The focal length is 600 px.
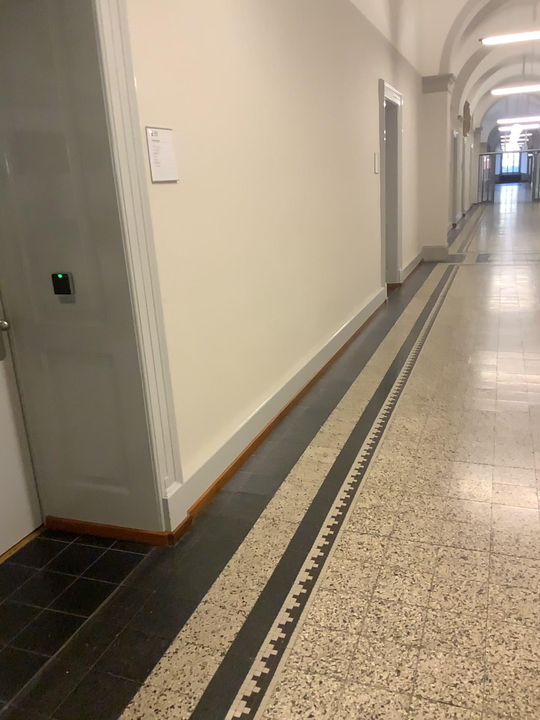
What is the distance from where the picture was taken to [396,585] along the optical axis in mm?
2254

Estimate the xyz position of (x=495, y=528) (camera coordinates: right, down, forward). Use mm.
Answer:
(969, 757, 2562)

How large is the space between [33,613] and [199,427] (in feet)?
3.59

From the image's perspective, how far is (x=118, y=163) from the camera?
225 cm

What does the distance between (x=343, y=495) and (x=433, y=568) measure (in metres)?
0.66

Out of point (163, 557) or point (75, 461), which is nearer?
point (163, 557)

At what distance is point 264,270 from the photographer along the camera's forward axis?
3713 mm

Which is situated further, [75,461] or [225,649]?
[75,461]

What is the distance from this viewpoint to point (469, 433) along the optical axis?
11.6ft

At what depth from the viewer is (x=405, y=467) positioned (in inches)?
125

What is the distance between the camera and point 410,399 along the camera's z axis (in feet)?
13.4

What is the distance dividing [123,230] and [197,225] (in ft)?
1.99

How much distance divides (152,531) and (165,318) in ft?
3.11

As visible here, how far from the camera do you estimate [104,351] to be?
8.08ft

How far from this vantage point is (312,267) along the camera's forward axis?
461 cm

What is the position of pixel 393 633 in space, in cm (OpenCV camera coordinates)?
(42, 95, 202)

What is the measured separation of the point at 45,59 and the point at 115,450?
1557mm

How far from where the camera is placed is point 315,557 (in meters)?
2.45

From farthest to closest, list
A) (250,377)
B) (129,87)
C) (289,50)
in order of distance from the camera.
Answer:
1. (289,50)
2. (250,377)
3. (129,87)

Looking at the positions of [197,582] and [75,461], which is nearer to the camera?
[197,582]

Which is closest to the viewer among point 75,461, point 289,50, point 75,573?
point 75,573

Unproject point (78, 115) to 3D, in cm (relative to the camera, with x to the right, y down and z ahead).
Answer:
(-70, -87, 219)

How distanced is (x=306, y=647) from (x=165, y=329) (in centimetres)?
137
